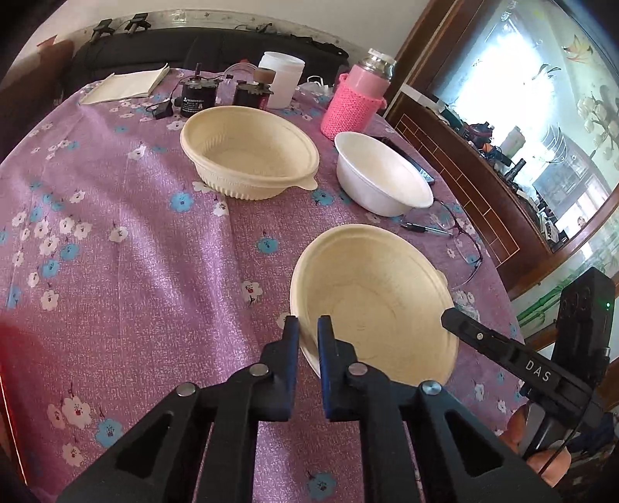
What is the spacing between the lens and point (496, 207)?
70.7 centimetres

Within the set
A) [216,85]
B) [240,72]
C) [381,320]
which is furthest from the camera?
[240,72]

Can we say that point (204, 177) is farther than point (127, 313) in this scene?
Yes

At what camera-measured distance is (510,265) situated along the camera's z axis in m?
0.687

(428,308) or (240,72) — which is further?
(240,72)

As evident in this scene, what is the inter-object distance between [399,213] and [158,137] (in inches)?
12.78

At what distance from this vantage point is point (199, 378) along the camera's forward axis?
4.94 inches

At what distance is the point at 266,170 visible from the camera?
0.843 ft

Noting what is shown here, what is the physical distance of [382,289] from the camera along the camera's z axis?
0.646ft

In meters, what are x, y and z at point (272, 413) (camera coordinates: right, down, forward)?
(-0.011, 0.048, 0.062)

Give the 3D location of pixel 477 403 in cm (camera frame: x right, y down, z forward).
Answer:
(19.2, 16.2, 18.1)

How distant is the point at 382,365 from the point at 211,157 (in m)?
0.267

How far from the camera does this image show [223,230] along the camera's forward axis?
0.182 meters

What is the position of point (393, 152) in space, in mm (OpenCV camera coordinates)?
(131, -166, 322)

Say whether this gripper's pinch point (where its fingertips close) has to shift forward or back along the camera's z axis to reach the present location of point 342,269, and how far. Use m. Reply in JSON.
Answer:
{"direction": "forward", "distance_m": 0.055}

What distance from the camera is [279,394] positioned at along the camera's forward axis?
69 millimetres

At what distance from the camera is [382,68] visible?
0.878 ft

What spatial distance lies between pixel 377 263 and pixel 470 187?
92.9 centimetres

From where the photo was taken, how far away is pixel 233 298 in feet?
0.500

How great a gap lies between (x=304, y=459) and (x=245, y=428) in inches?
4.28

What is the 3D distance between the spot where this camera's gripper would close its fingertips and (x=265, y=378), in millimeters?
59

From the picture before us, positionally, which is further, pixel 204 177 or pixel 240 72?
pixel 240 72

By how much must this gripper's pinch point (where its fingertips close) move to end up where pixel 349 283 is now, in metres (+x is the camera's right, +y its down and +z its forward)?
(0.035, -0.016, 0.063)

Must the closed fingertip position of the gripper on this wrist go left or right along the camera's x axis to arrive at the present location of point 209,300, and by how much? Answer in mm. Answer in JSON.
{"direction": "left", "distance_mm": 69}

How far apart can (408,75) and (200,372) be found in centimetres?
174.9

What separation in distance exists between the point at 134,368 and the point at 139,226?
0.116 m

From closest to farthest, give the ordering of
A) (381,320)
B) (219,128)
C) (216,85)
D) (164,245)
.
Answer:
(164,245) → (381,320) → (219,128) → (216,85)
